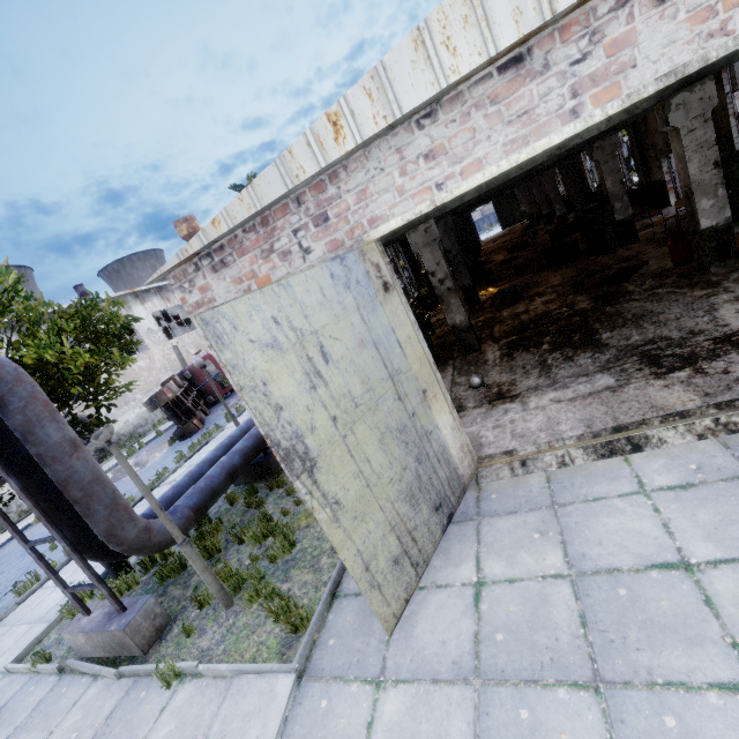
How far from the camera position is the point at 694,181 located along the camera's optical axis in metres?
8.07

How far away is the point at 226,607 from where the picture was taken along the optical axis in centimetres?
573

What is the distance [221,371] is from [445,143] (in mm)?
22992

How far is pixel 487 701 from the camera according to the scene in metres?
3.19

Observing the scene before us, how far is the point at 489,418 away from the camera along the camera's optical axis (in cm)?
719

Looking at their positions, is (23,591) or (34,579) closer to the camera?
(23,591)

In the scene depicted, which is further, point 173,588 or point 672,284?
point 672,284

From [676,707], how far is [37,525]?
22306mm

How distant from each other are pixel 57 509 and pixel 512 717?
7187mm

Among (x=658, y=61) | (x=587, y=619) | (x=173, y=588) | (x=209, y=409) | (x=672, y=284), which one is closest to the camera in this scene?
(x=587, y=619)

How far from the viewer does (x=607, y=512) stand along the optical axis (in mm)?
4312

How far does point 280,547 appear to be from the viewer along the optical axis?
6.61m

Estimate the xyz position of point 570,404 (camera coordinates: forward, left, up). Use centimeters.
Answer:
(639, -348, -61)

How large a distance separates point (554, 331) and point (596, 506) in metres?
6.15

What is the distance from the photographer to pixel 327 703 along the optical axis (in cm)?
378

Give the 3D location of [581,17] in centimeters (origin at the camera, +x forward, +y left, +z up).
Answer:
(366, -210, 349)

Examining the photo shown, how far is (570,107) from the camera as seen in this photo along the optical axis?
13.0ft

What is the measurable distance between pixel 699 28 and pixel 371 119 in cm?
320

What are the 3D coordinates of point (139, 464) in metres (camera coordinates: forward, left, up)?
(18.45, 11.50, -4.76)

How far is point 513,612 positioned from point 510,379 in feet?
17.5

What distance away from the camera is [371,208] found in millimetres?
4879

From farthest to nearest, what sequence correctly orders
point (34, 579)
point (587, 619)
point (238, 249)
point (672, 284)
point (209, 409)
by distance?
point (209, 409)
point (34, 579)
point (672, 284)
point (238, 249)
point (587, 619)

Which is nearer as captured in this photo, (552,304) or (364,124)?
(364,124)
